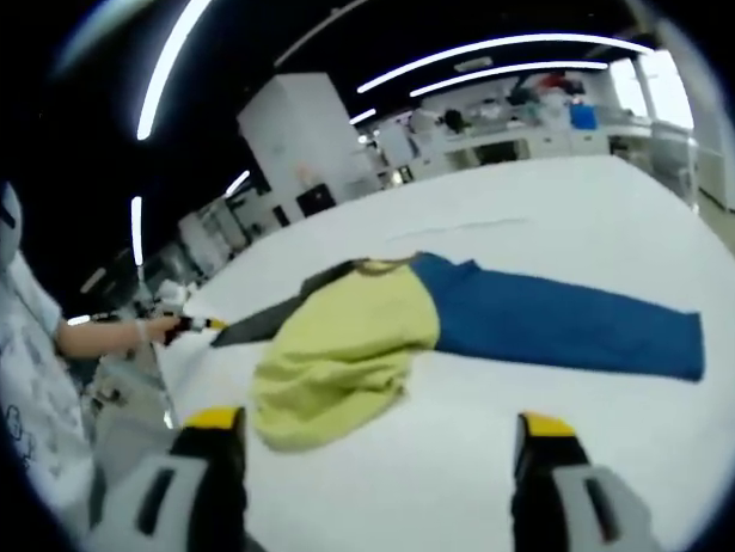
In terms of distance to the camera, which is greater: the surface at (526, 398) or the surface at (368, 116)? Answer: the surface at (368, 116)
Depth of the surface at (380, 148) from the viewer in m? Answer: around 2.46 metres
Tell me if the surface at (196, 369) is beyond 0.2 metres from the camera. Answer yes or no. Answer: yes
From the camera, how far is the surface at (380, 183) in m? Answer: around 3.34 metres
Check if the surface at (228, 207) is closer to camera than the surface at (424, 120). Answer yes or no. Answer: no
